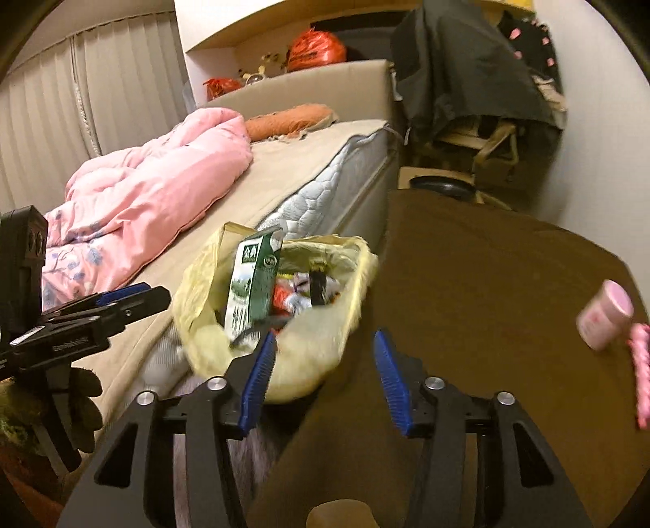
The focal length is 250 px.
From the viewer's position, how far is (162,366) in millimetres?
254

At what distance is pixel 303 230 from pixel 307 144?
0.492 meters

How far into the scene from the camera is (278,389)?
0.172 m

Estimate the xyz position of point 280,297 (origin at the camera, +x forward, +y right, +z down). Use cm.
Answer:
(30.0, -5.4, 2.9)

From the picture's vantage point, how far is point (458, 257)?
0.279m

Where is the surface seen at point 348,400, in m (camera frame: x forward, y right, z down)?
(0.178, 0.018, 0.099)

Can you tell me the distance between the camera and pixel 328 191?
0.541m

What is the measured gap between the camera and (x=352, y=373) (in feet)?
0.639

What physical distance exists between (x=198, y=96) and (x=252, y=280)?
6.634 ft

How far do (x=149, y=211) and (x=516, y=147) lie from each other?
4.058ft

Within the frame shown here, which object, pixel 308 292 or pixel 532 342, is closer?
pixel 532 342

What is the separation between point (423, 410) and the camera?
2.58 inches

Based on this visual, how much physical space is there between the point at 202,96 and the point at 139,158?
1307 millimetres

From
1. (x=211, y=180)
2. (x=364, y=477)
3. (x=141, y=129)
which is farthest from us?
(x=141, y=129)

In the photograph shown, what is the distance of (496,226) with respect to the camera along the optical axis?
1.038 ft

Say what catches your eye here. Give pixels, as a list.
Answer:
- blurred pink cup (605, 321)

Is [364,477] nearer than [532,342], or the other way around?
[364,477]

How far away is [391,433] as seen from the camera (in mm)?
153
